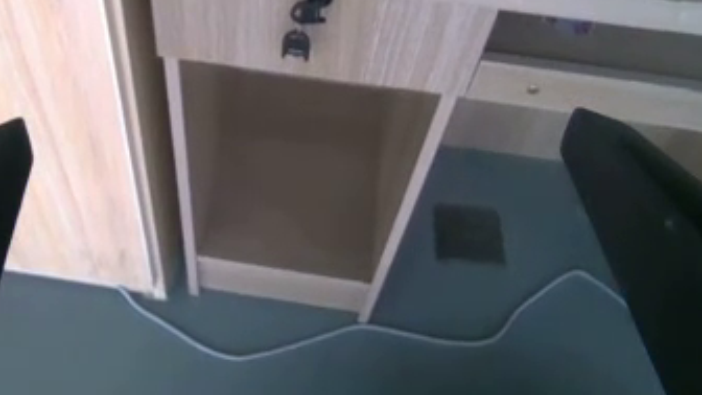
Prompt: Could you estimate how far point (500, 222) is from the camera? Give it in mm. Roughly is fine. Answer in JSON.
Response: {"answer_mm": 1317}

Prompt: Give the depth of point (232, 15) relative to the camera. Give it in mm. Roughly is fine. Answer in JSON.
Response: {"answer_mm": 601}

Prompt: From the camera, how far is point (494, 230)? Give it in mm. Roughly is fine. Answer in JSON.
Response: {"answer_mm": 1303}

